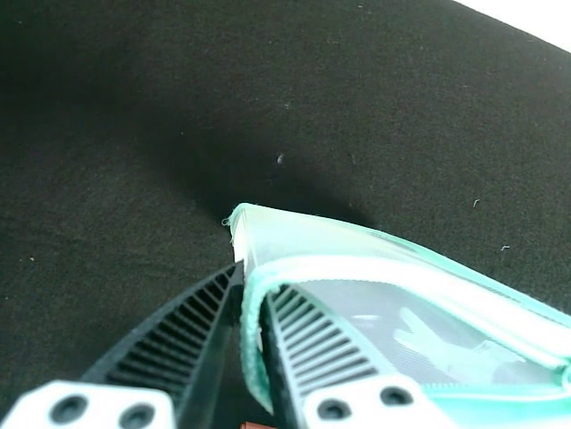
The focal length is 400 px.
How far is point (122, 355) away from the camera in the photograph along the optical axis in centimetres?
8.5

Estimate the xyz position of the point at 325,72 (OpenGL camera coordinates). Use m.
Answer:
(0.033, 0.089, -0.267)

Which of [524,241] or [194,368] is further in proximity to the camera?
[524,241]

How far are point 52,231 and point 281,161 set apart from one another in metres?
0.14

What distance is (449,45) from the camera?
28.2 cm

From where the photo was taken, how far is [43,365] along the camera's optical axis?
23.8cm

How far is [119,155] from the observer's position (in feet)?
0.81

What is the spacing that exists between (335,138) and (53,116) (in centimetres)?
17.3

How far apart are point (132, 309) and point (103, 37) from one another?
0.541 feet

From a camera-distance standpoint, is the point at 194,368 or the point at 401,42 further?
the point at 401,42

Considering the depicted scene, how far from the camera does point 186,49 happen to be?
25.4 centimetres

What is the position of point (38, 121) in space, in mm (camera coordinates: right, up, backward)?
(-140, 52, -240)

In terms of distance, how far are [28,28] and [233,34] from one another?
0.396ft

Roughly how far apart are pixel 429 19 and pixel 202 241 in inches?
8.45

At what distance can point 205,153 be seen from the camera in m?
0.26

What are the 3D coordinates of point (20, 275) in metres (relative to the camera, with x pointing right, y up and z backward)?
(-0.149, -0.039, -0.237)

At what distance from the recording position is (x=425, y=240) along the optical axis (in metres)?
0.28

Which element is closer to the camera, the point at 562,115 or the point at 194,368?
the point at 194,368

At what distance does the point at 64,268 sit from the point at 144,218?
54mm

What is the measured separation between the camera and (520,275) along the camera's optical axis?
0.966 feet

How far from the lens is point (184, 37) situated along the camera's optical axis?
0.25m
